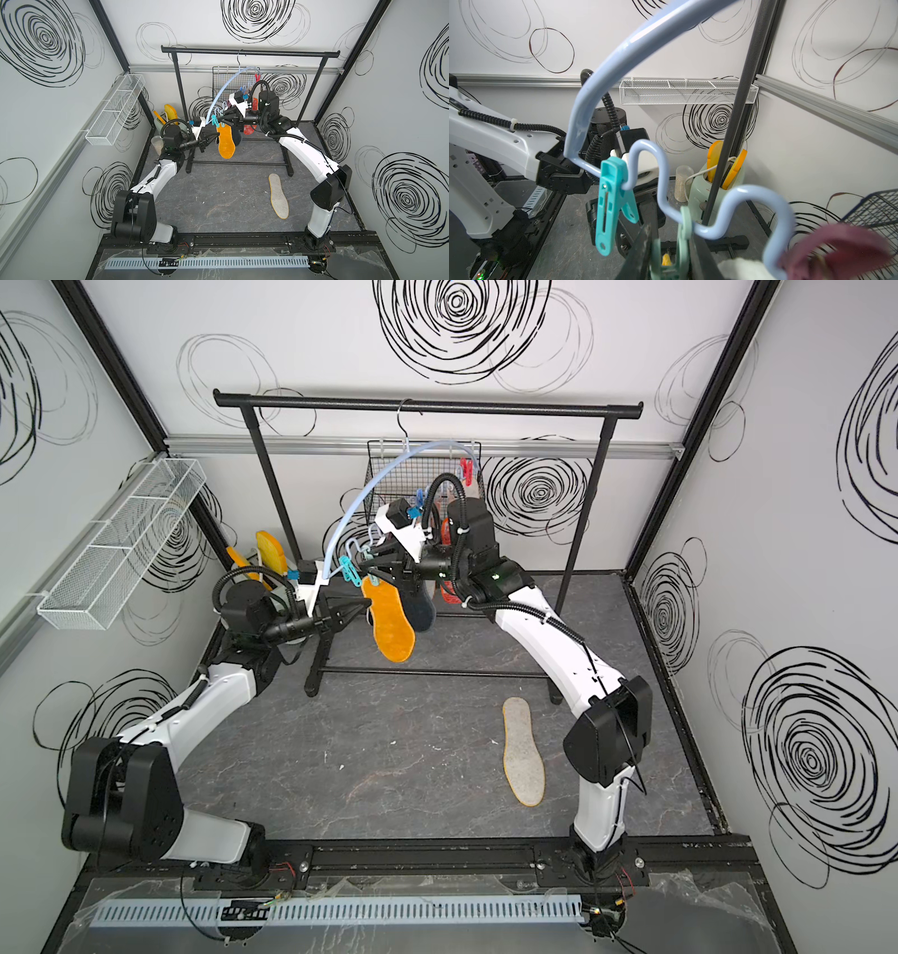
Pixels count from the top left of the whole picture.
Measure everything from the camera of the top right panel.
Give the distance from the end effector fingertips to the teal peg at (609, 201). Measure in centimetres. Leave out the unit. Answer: 3.9
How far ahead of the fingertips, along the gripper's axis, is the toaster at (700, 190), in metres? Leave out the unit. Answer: 0.281
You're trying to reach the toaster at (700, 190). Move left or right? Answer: right
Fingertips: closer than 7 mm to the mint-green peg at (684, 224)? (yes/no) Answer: No
